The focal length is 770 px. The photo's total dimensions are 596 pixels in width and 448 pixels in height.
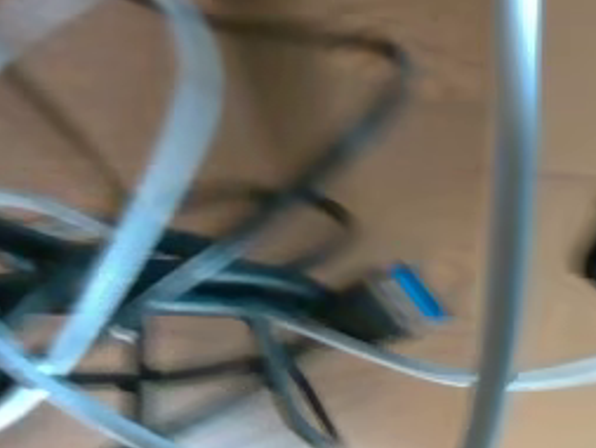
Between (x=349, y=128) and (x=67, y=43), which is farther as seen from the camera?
(x=349, y=128)

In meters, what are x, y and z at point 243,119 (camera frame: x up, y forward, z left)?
(0.063, 0.494, 0.030)

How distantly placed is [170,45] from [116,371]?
0.17m

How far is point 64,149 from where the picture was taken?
14.83 inches

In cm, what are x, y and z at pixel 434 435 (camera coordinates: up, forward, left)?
(-24.4, 86.4, -15.6)

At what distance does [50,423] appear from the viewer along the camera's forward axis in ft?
1.25

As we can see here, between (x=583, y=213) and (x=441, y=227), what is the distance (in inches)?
7.16

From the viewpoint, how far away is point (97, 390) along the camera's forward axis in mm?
402

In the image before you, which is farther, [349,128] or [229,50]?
[349,128]

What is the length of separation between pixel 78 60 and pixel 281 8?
0.574ft

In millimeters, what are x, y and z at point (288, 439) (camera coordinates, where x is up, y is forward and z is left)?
(-159, 569, 6)

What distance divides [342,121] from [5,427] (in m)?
0.34

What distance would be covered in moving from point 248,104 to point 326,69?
0.10 meters

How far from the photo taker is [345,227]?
623 millimetres

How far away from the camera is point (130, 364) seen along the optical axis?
16.63 inches

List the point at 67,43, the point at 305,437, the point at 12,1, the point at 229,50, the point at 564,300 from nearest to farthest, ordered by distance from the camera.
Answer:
the point at 12,1 → the point at 67,43 → the point at 229,50 → the point at 305,437 → the point at 564,300

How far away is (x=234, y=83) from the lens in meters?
0.48

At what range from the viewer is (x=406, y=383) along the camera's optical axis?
0.77 meters

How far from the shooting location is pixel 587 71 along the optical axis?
2.783ft

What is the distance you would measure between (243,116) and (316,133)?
0.291ft

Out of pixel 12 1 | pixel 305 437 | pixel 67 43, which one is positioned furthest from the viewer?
pixel 305 437

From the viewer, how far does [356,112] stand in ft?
2.04
